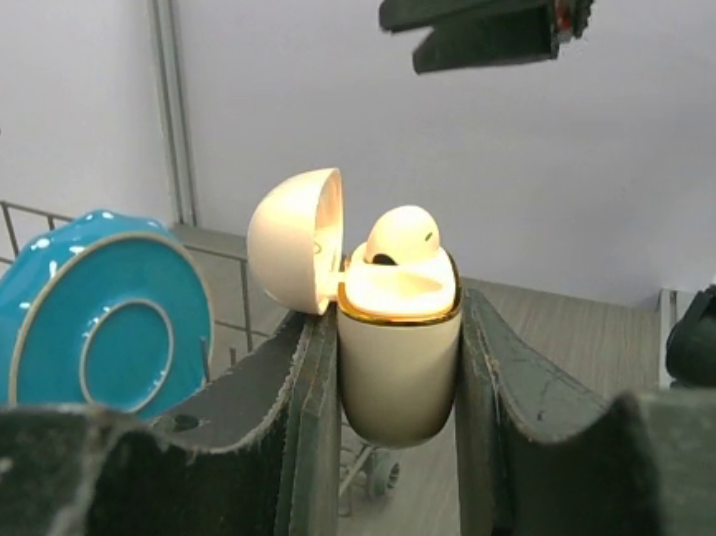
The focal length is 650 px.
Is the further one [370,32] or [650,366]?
[370,32]

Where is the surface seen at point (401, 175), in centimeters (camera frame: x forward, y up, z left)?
(87.7, 12.6, -6.0)

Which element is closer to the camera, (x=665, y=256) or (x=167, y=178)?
(x=665, y=256)

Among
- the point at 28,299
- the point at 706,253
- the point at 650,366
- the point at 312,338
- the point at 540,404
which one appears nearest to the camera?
the point at 540,404

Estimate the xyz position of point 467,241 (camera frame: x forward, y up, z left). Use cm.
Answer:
(87.5, 3.6, -15.0)

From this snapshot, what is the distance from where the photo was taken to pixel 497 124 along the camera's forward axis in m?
0.793

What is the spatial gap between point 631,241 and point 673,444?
817 mm

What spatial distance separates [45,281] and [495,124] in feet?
1.856

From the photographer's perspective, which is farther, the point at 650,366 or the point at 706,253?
the point at 706,253

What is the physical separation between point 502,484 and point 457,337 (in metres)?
0.054

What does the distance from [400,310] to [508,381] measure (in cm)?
2.5

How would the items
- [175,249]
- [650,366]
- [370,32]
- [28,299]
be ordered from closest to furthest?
1. [28,299]
2. [175,249]
3. [650,366]
4. [370,32]

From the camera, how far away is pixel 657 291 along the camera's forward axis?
793 millimetres

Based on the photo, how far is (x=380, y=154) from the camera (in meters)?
0.877

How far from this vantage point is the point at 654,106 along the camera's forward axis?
70.7cm

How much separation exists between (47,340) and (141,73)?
629 mm

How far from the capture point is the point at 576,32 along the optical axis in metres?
0.310

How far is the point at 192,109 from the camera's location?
0.982 metres

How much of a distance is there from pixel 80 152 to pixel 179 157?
172 mm

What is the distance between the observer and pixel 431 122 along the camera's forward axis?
0.828m

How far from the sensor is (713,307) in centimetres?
47.1

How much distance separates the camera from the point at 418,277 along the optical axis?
0.117 m

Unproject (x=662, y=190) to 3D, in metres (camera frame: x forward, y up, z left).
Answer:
(0.740, 0.092, -0.364)
